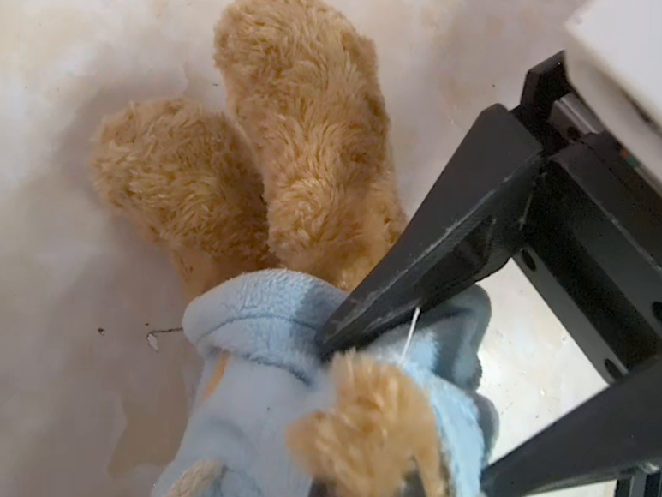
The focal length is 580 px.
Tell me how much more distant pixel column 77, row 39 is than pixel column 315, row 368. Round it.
0.12 metres
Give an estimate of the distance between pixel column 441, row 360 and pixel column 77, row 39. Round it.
0.23 metres
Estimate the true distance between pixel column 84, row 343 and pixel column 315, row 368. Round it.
0.13 metres
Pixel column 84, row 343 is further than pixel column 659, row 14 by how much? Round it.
0.17 metres
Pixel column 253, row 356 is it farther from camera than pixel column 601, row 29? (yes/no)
yes
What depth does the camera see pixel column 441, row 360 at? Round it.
0.17 metres
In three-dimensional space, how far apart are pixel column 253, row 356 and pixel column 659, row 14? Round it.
0.12 metres
